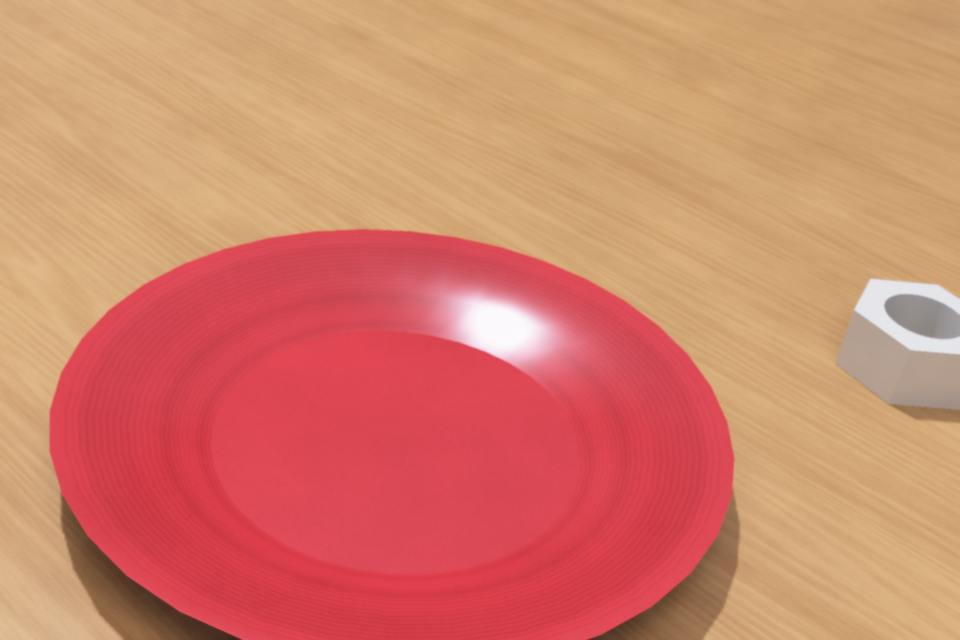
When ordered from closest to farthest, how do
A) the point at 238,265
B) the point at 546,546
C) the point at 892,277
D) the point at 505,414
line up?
the point at 546,546 → the point at 505,414 → the point at 238,265 → the point at 892,277

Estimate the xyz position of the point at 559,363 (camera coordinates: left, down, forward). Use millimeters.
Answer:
(-23, 12, 329)

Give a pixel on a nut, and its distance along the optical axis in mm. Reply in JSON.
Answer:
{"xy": [902, 352], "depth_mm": 336}

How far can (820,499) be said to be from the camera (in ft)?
1.001

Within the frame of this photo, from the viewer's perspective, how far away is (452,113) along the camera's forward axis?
1.579ft

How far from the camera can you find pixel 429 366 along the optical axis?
0.327 meters

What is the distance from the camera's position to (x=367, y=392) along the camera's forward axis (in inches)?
12.35

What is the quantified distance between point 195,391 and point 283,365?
0.028 metres

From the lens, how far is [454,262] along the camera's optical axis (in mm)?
355

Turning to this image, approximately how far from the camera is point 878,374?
0.345 metres

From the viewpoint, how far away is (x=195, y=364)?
307mm

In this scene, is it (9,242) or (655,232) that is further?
(655,232)

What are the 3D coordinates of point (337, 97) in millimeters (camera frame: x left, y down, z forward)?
(60, -93, 481)

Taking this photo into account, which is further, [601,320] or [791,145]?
[791,145]

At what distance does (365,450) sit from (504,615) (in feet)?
0.225

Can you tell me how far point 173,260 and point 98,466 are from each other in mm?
115

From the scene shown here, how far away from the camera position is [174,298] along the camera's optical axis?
1.051 ft

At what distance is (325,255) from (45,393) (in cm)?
9.0
